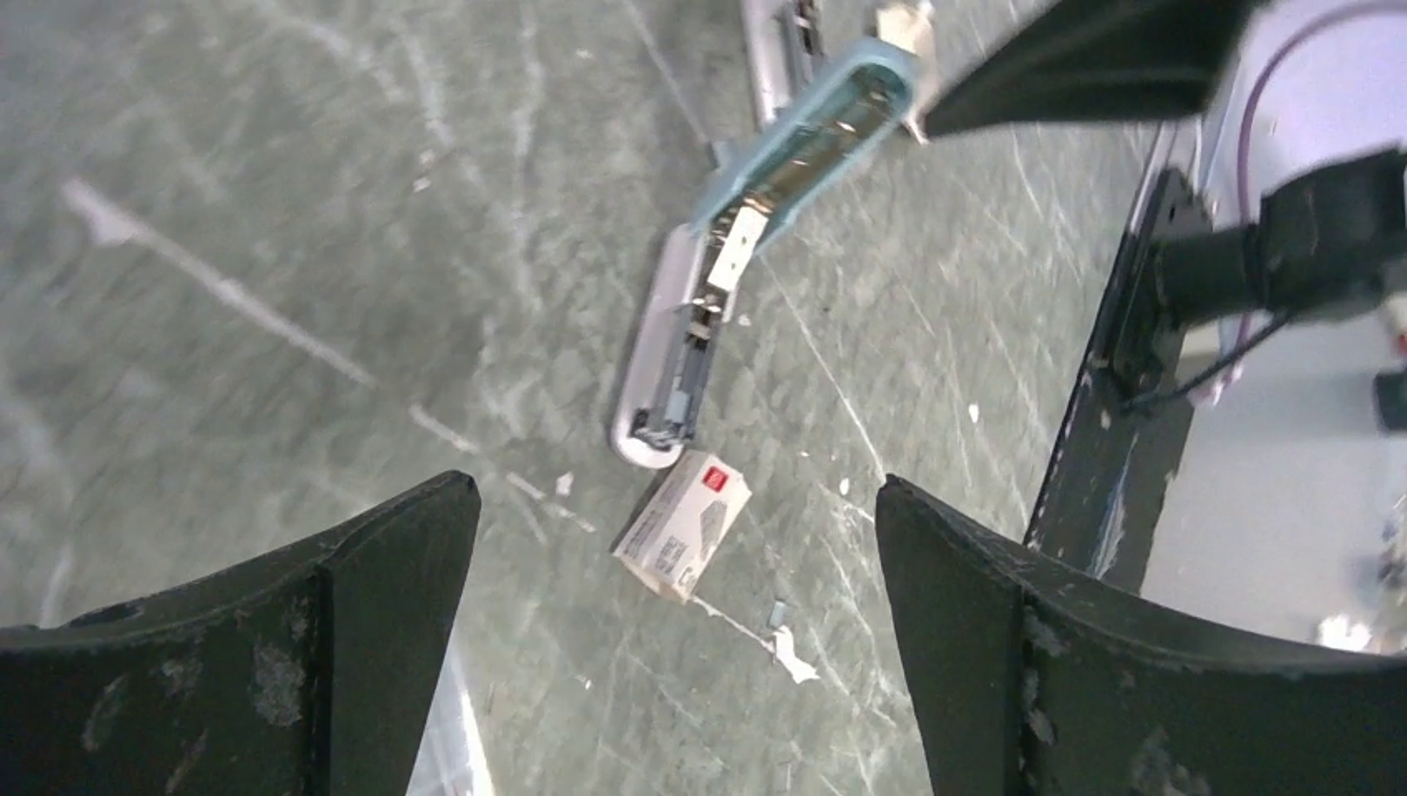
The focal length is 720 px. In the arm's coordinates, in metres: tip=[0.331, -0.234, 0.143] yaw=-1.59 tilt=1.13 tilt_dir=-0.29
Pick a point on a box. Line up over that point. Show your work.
Box: pixel (684, 526)
Going straight down, the gripper lands at: (506, 500)
Error right in the image ≈ 0.064 m
Error up in the image ≈ -0.009 m
Image right, in the arm's axes = (cos(yaw), sin(yaw)) = (cos(-1.59), sin(-1.59)) = (-0.019, -1.000)
Image up, in the arm's axes = (-sin(yaw), cos(yaw)) = (1.000, -0.019)
Move = error right * image right + error up * image up = 0.064 * (-0.019, -1.000) + (-0.009) * (1.000, -0.019) = (-0.010, -0.064) m
New position = tip + move = (0.331, -0.234) + (-0.010, -0.064) = (0.321, -0.298) m
Length of the move = sqrt((-0.010)^2 + (-0.064)^2) = 0.065 m
Lined up before moving (within 0.02 m)? 0.065 >= 0.02, so no
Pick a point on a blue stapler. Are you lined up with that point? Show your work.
Blue stapler: pixel (747, 232)
Going straight down, the gripper lands at: (506, 500)
Error right in the image ≈ 0.077 m
Error up in the image ≈ 0.105 m
Image right, in the arm's axes = (cos(yaw), sin(yaw)) = (cos(-1.59), sin(-1.59)) = (-0.019, -1.000)
Image up, in the arm's axes = (-sin(yaw), cos(yaw)) = (1.000, -0.019)
Move = error right * image right + error up * image up = 0.077 * (-0.019, -1.000) + 0.105 * (1.000, -0.019) = (0.104, -0.079) m
New position = tip + move = (0.331, -0.234) + (0.104, -0.079) = (0.435, -0.313) m
Length of the move = sqrt(0.104^2 + (-0.079)^2) = 0.131 m
Lined up (within 0.02 m)? 0.131 >= 0.02, so no
